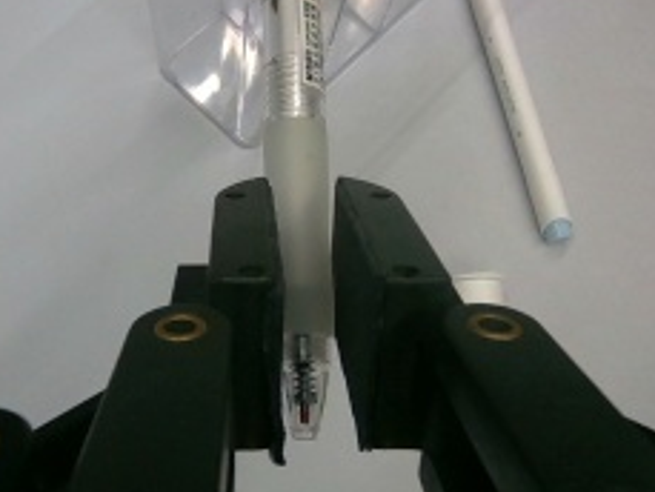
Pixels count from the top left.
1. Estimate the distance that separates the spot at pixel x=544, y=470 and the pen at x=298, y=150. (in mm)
57 mm
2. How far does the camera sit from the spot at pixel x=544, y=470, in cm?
5.9 cm
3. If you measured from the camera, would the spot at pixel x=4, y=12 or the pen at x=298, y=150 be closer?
the pen at x=298, y=150
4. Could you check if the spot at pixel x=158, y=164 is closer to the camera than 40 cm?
yes
